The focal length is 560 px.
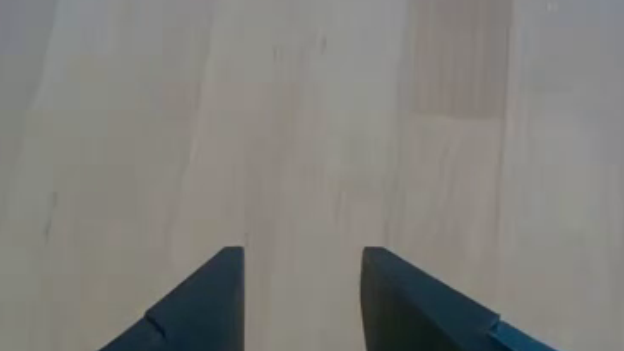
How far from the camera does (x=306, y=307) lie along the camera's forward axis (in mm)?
240

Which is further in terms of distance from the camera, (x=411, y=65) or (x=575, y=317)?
(x=411, y=65)

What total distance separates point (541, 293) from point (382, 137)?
3.58 inches

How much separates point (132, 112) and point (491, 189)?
173 millimetres

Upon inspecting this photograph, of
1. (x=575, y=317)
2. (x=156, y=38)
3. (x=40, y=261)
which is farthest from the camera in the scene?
(x=156, y=38)

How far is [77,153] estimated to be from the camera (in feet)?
0.89

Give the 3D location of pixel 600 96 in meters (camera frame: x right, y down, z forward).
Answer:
(0.122, -0.033, 0.250)

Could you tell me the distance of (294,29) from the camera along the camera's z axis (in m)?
0.27

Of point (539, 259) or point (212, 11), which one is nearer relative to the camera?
point (539, 259)

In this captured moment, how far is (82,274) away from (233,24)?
0.472ft

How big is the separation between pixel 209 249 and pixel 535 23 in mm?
179

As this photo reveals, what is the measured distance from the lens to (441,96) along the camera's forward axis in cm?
25.7

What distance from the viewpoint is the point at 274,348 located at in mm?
237

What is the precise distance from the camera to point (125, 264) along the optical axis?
0.25m

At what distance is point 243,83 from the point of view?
269mm

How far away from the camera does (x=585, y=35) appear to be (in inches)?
10.12

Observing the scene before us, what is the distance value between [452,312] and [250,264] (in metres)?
0.18

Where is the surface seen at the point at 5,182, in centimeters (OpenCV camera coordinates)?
(-15.9, 0.4, 27.0)

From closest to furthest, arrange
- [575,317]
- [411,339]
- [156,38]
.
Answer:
[411,339] < [575,317] < [156,38]

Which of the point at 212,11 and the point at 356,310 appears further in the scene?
the point at 212,11

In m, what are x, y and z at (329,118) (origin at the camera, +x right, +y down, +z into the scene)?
(0.007, -0.026, 0.260)

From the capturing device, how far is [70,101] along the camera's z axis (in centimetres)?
27.7

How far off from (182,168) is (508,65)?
0.512 ft
